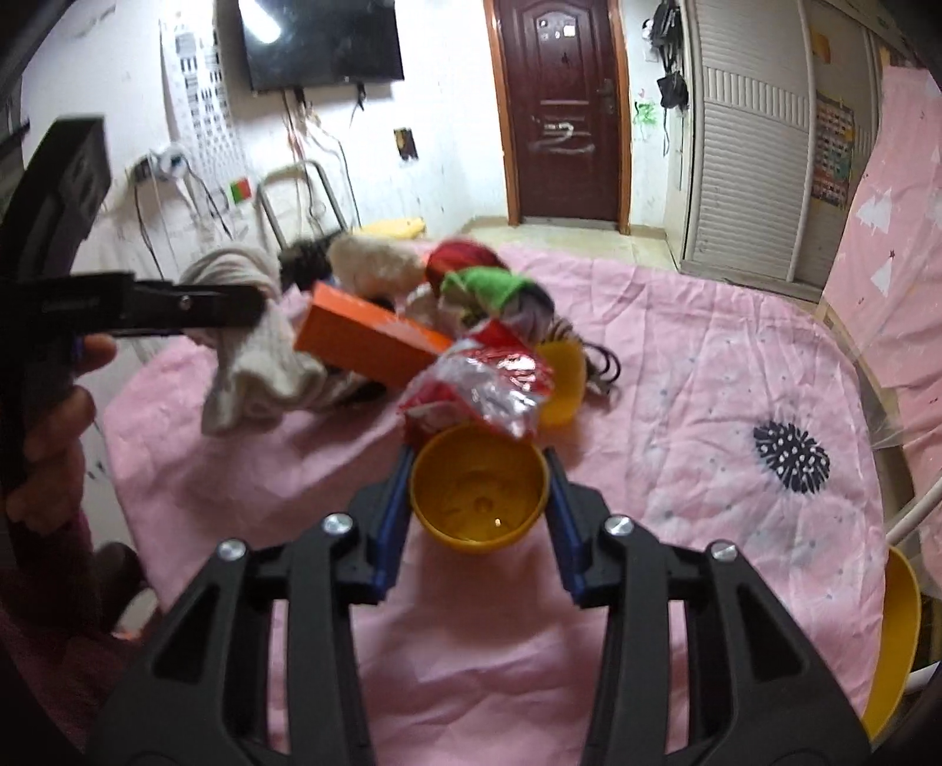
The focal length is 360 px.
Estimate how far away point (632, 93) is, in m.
1.680
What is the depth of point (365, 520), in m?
0.082
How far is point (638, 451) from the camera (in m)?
0.150
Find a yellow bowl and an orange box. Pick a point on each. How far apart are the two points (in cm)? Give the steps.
Yellow bowl: at (478, 488), depth ≈ 11.8 cm
Orange box: at (345, 330), depth ≈ 13.7 cm
Offset in the image plane ≈ 7.7 cm
Depth offset = 13.7 - 11.8 = 1.9 cm
Straight-line distance = √(offset in the image plane² + depth offset²) = √(7.7² + 1.9²) = 7.9 cm
